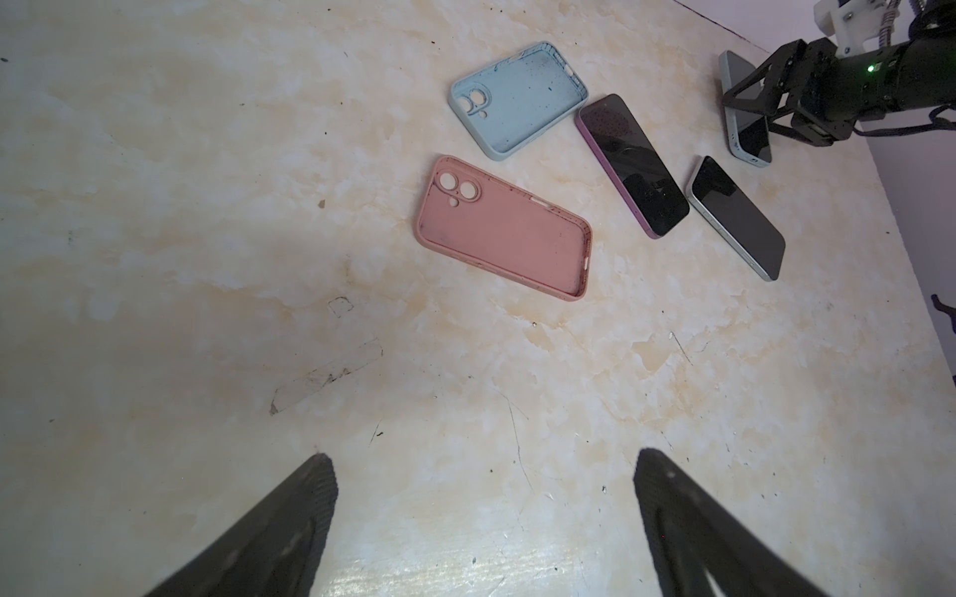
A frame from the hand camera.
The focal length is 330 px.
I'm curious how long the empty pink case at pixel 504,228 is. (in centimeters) 15.3
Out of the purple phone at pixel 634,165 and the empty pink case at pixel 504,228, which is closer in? empty pink case
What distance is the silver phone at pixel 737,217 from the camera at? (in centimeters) 38.3
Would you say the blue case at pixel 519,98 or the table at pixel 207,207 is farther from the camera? blue case
